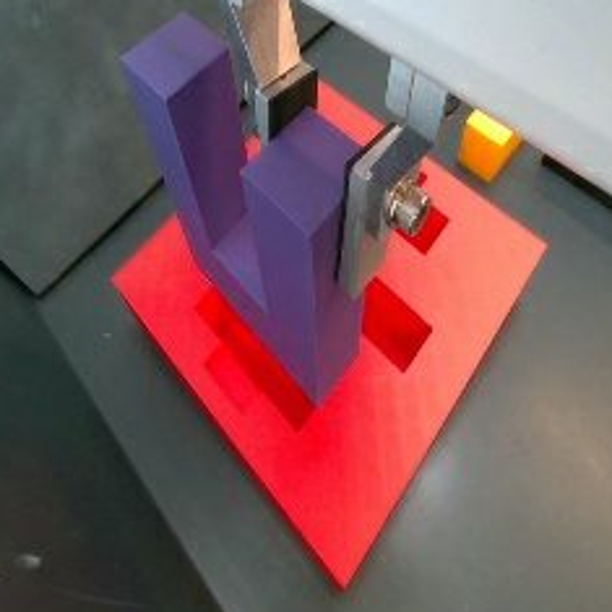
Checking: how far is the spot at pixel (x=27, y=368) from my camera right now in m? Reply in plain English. Relative to the camera, the spot at pixel (x=27, y=368) sits at a depth of 0.280 m.
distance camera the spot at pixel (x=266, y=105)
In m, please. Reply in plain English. The spot at pixel (x=266, y=105) has a depth from the camera of 0.130 m.
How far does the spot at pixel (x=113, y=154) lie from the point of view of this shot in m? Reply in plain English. The distance between the lens and the spot at pixel (x=113, y=154) is 0.385 m.
